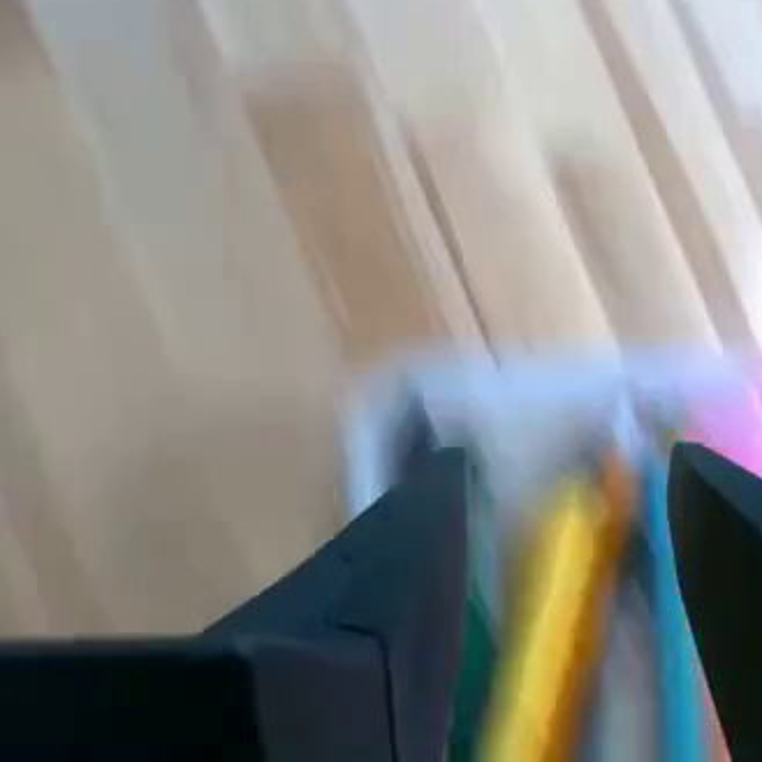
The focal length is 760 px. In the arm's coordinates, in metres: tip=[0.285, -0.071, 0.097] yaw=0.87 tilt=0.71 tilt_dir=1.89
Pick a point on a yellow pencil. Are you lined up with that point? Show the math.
Yellow pencil: at (552, 589)
Where the gripper would land if lowered vertically: (367, 500)
Gap right in the picture: about 0.048 m
Gap up in the picture: about -0.024 m
Picture right, in the arm's axes = (cos(yaw), sin(yaw)) = (cos(0.87), sin(0.87)) = (0.645, 0.764)
Picture up, in the arm's axes = (-sin(yaw), cos(yaw)) = (-0.764, 0.645)
Move = gap right * picture right + gap up * picture up = 0.048 * (0.645, 0.764) + (-0.024) * (-0.764, 0.645) = (0.049, 0.021) m
New position = tip + move = (0.285, -0.071) + (0.049, 0.021) = (0.334, -0.050) m
Distance to move = sqrt(0.049^2 + 0.021^2) = 0.053 m
Lined up (within 0.02 m)? 0.053 >= 0.02, so no
